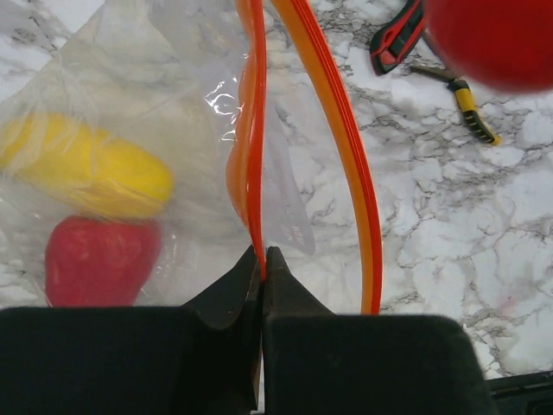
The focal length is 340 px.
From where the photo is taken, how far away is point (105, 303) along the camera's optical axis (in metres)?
0.266

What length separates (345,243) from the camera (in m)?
0.358

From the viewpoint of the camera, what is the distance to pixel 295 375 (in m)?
0.029

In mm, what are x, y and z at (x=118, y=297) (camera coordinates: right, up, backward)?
(-130, -70, -272)

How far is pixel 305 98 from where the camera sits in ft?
1.106

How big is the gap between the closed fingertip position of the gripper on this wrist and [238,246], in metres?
0.175

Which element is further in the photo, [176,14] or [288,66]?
[288,66]

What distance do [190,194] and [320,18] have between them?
22.0 centimetres

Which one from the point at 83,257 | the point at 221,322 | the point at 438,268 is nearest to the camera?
the point at 221,322

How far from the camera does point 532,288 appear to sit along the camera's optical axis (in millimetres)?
457

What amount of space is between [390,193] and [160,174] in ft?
0.790

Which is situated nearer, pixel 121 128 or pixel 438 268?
pixel 121 128

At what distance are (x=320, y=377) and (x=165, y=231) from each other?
0.291m

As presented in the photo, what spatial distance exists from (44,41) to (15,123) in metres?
0.069

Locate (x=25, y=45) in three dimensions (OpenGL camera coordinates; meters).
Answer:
(-0.196, 0.129, -0.260)

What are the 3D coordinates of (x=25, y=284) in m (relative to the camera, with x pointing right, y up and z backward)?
(-0.202, -0.057, -0.266)

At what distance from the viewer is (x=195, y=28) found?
0.301 metres

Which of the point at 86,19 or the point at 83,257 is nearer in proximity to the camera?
the point at 83,257

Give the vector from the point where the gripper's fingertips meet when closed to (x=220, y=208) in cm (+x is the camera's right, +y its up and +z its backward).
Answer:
(-4.7, 2.1, -16.5)

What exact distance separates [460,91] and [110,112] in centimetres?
37.5

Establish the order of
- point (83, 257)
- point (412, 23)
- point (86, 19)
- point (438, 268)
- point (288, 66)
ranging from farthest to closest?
point (438, 268) → point (412, 23) → point (288, 66) → point (86, 19) → point (83, 257)

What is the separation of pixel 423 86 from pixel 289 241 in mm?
237

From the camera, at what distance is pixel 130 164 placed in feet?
0.900

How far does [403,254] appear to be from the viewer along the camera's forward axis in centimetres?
38.4

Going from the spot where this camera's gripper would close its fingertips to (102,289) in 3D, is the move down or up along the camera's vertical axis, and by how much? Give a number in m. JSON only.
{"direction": "down", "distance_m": 0.041}

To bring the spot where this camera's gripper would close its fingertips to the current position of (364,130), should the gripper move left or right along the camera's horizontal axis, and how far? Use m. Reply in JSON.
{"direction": "right", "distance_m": 0.097}

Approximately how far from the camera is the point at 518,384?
0.457 m
